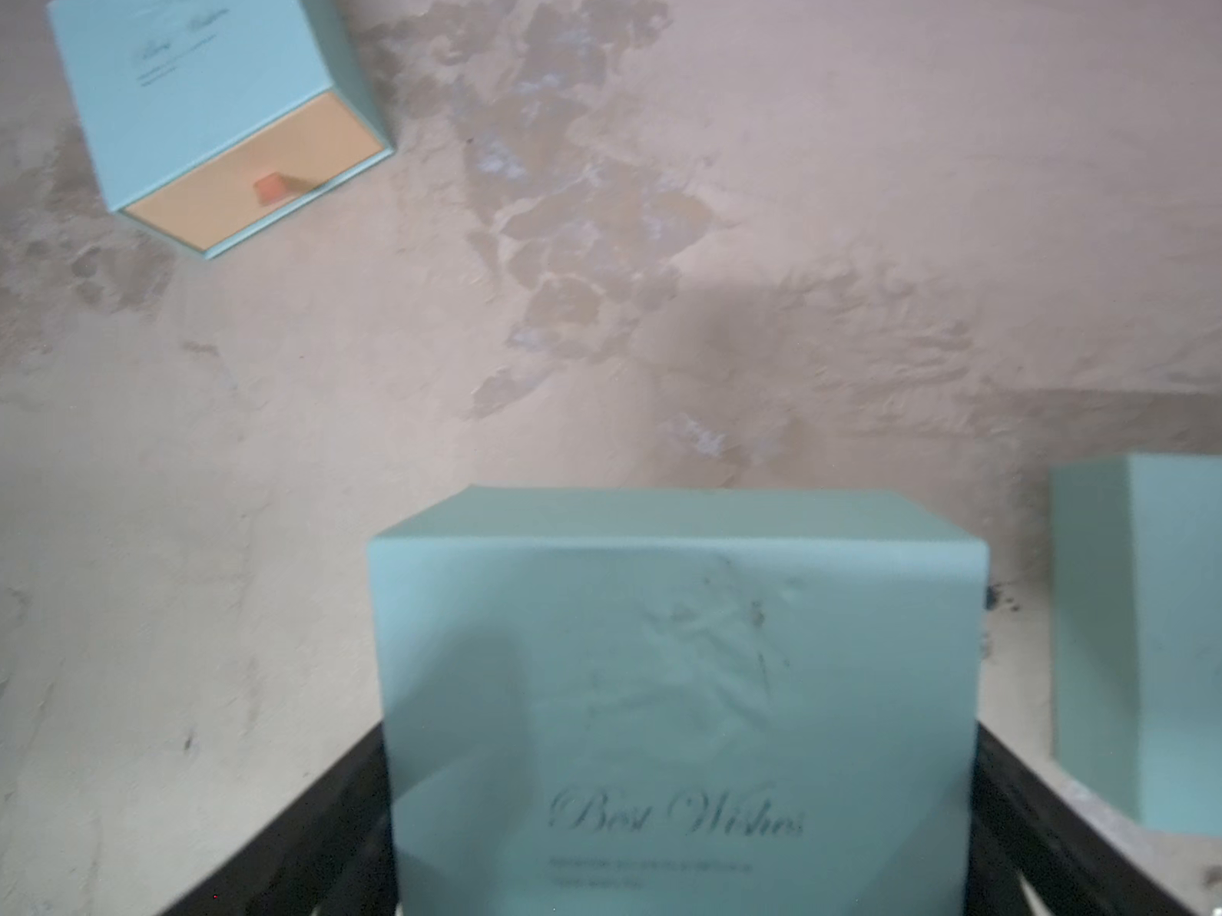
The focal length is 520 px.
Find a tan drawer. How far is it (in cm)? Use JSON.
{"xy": [318, 140], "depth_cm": 20.1}
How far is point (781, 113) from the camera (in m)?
0.206
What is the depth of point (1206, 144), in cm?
18.8
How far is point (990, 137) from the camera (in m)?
0.196
